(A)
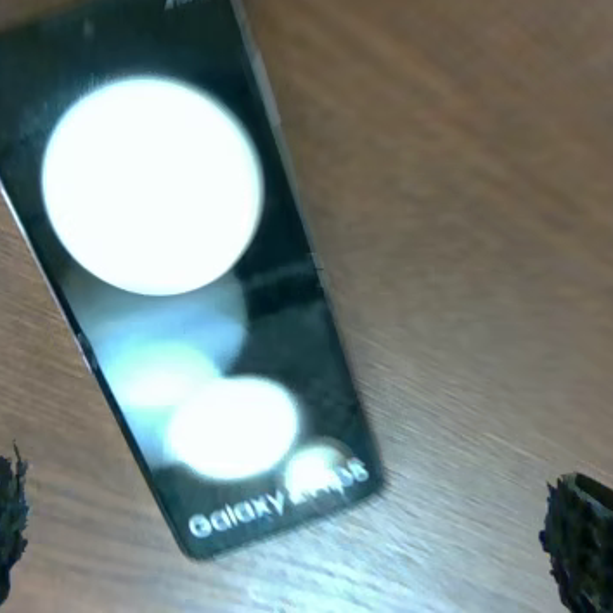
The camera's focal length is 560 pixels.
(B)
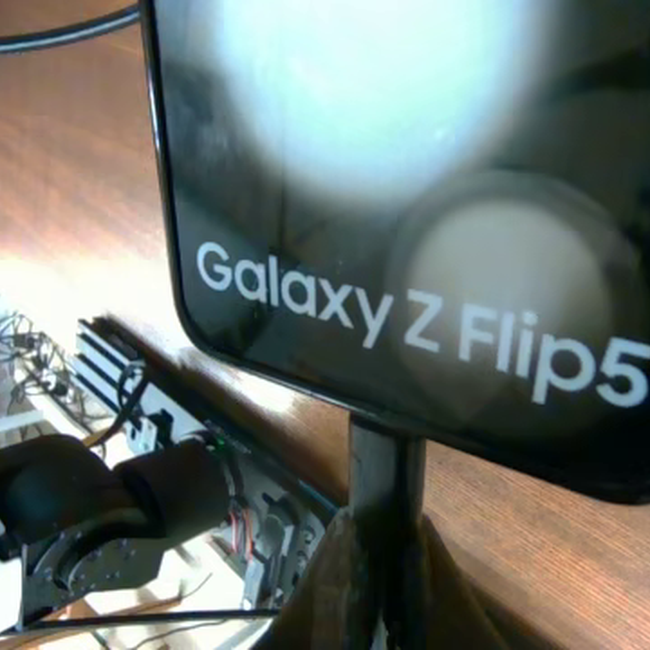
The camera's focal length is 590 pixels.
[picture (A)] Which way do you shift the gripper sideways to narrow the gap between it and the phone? left
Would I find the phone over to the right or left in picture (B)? right
